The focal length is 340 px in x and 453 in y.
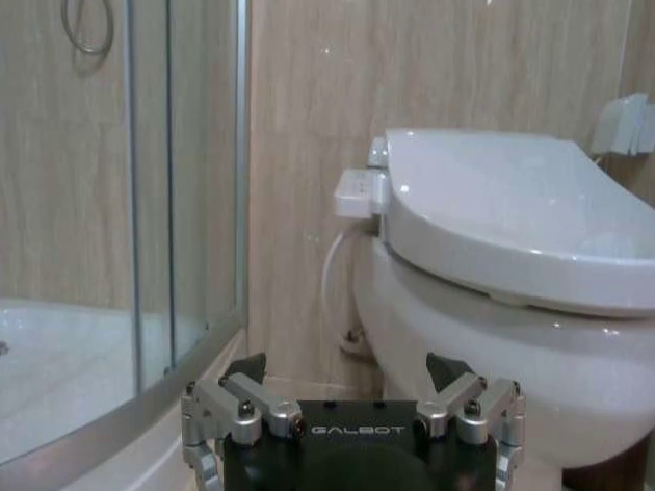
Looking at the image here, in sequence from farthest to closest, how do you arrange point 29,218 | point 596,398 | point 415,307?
point 29,218 > point 415,307 > point 596,398

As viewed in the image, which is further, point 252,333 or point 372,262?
point 252,333

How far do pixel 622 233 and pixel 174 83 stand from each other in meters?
0.738

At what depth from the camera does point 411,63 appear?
1.008 m

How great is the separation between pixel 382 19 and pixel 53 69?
1.023 metres

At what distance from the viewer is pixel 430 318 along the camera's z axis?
451 mm

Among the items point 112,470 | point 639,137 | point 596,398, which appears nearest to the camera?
point 596,398

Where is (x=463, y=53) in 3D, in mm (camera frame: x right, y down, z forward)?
(400, -422, 994)

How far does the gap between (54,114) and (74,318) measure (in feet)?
1.609

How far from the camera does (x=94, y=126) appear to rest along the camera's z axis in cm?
107.7

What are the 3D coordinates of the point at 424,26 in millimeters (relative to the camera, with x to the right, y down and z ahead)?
(286, -481, 995)

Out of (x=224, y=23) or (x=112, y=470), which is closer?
(x=112, y=470)

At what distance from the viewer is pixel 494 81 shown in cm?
99.7

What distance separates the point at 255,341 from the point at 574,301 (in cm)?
93.2

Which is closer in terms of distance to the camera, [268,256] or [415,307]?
[415,307]

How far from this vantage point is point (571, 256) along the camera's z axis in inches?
13.45

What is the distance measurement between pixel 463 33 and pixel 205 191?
0.804 meters

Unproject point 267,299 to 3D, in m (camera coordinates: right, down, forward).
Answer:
(-0.191, 0.130, 1.101)

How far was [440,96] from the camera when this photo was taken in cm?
101.1

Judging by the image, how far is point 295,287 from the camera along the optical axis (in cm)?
109.2

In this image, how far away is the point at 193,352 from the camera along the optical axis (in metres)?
0.801

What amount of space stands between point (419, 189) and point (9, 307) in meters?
1.306

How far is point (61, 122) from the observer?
108.1 cm
